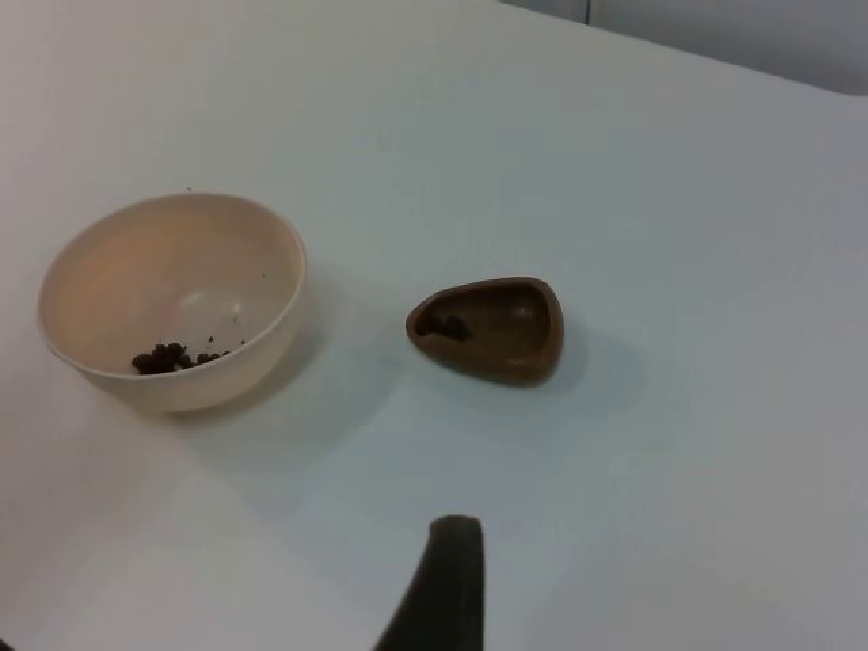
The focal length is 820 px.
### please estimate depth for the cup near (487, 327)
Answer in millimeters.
Approx. 507 mm

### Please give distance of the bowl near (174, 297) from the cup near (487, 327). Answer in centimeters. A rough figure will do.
Approx. 20 cm

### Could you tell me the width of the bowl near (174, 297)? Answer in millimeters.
Approx. 143 mm

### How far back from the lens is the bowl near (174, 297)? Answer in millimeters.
Approx. 527 mm

